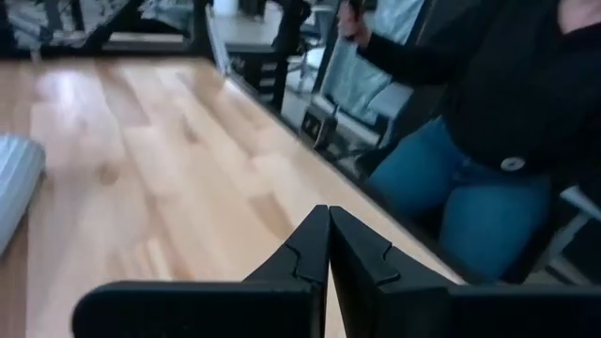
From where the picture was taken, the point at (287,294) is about 1.4 inches away.
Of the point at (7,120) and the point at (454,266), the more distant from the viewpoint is the point at (7,120).
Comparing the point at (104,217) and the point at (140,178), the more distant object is the point at (140,178).
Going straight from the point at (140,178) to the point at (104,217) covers 2.8 inches.
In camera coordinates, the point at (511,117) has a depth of 26.7 inches.
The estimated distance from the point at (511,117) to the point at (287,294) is 31.9 inches.
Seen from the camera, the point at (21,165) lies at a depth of 11.8 inches.
